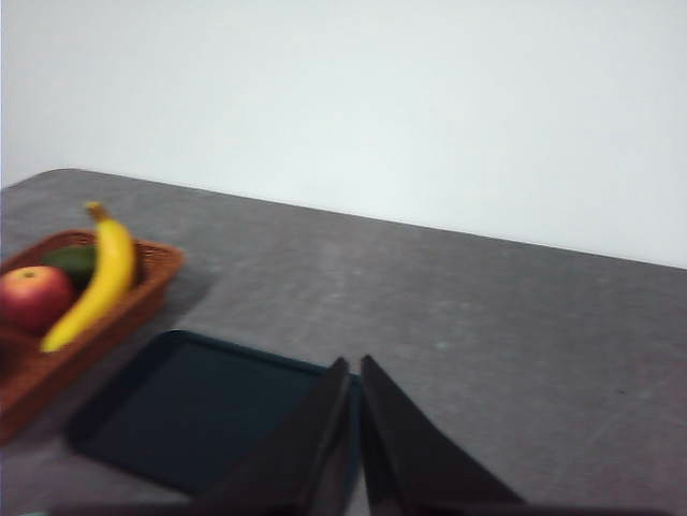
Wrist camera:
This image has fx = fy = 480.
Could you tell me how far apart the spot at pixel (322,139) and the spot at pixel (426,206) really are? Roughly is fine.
about 20 centimetres

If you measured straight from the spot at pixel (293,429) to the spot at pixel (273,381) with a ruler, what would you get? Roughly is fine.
about 43 centimetres

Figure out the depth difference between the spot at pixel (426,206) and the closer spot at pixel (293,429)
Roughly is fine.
about 69 centimetres

